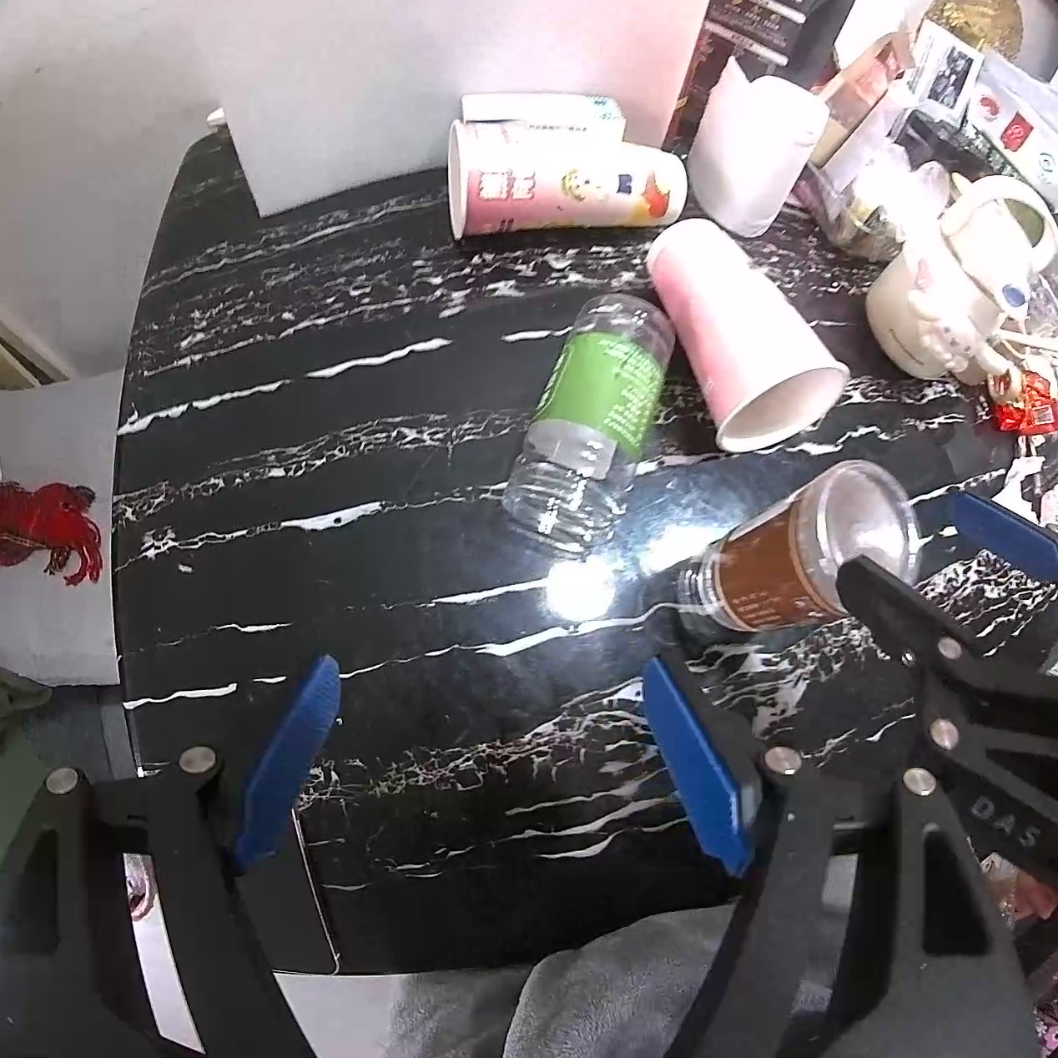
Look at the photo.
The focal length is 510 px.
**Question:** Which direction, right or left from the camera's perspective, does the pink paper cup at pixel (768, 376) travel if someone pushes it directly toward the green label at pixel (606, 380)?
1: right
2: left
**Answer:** 2: left

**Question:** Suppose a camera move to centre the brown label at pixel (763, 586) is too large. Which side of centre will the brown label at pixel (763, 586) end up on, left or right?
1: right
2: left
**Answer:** 2: left

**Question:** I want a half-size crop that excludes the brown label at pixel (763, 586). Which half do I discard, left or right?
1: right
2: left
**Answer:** 1: right

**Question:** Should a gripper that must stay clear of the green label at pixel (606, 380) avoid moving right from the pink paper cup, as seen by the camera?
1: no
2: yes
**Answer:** 1: no

